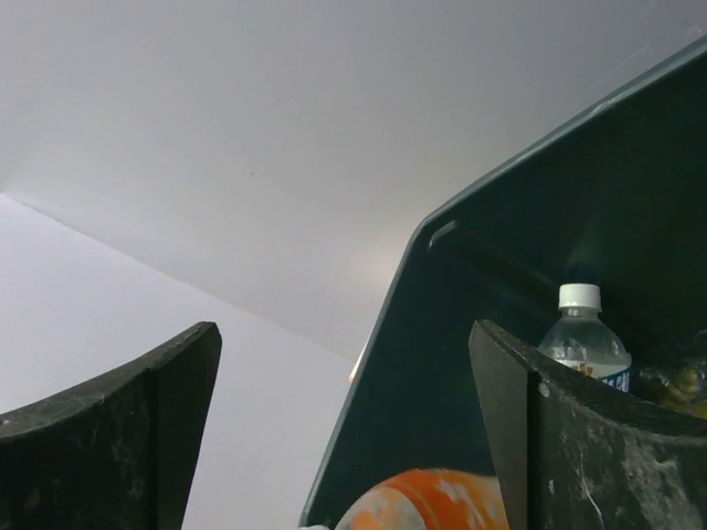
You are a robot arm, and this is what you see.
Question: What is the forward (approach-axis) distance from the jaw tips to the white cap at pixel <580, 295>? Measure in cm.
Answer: roughly 13.8 cm

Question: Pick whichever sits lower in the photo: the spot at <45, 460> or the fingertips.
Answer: the spot at <45, 460>

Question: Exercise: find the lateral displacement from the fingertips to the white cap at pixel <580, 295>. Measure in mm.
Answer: 176 mm right

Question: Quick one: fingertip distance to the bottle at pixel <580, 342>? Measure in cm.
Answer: roughly 26.9 cm

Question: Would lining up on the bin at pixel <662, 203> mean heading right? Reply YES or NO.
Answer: YES

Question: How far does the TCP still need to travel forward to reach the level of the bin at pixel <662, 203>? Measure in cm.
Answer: roughly 13.8 cm

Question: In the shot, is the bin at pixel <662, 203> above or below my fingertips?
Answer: above

